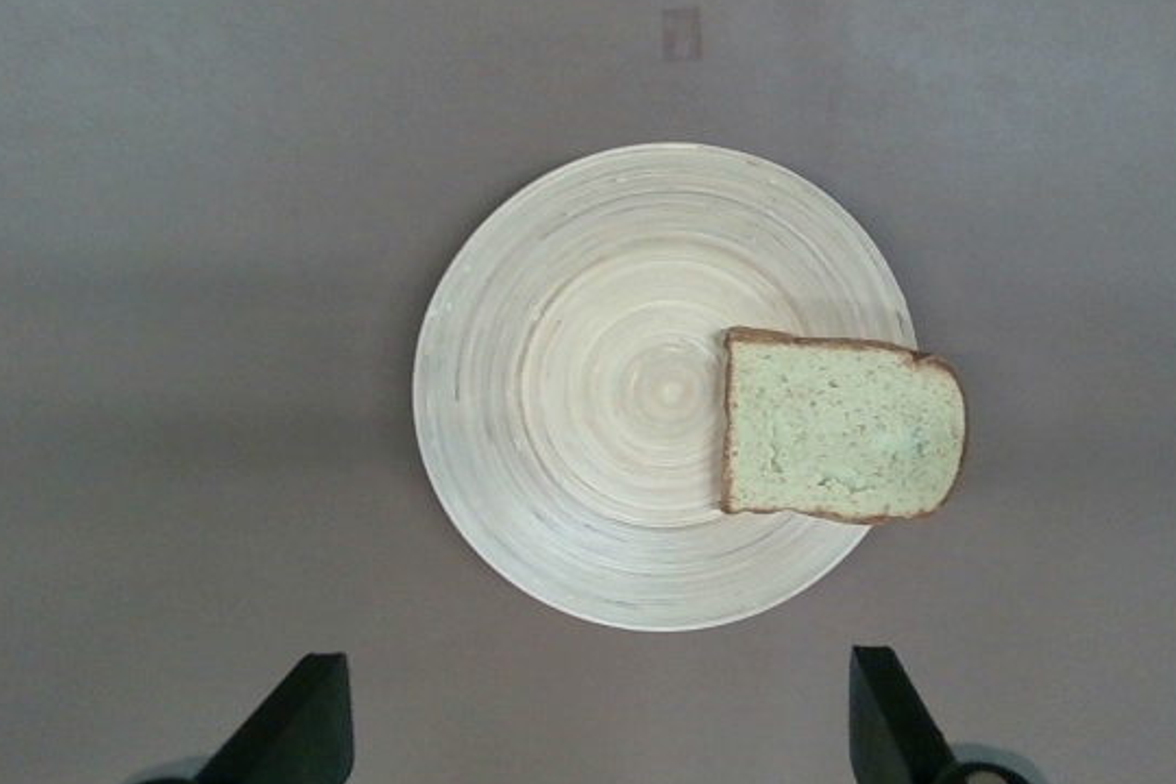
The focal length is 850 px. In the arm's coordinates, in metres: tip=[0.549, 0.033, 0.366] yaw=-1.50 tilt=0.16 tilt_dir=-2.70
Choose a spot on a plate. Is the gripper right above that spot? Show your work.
Plate: pixel (580, 314)
Spot straight below the gripper: (607, 314)
Gap right in the image ≈ -0.016 m
Gap up in the image ≈ 0.000 m
Image right, in the arm's axes = (cos(yaw), sin(yaw)) = (cos(-1.50), sin(-1.50)) = (0.071, -0.997)
Image up, in the arm's axes = (-sin(yaw), cos(yaw)) = (0.997, 0.071)
Move = gap right × image right + gap up × image up = -0.016 × (0.071, -0.997) + 0.000 × (0.997, 0.071) = (-0.001, 0.016) m
New position = tip + move = (0.549, 0.033) + (-0.001, 0.016) = (0.548, 0.049) m
Length of the move = √((-0.001)² + 0.016²) = 0.016 m
Lined up (within 0.02 m)? 0.016 < 0.02, so yes
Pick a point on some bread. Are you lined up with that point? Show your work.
Bread: pixel (848, 430)
Spot straight below the gripper: (607, 314)
Gap right in the image ≈ 0.140 m
Gap up in the image ≈ -0.067 m
Image right, in the arm's axes = (cos(yaw), sin(yaw)) = (cos(-1.50), sin(-1.50)) = (0.071, -0.997)
Image up, in the arm's axes = (-sin(yaw), cos(yaw)) = (0.997, 0.071)
Move = gap right × image right + gap up × image up = 0.140 × (0.071, -0.997) + (-0.067) × (0.997, 0.071) = (-0.057, -0.144) m
New position = tip + move = (0.549, 0.033) + (-0.057, -0.144) = (0.492, -0.111) m
Length of the move = √((-0.057)² + (-0.144)²) = 0.155 m
Lined up (within 0.02 m)? 0.155 ≥ 0.02, so no
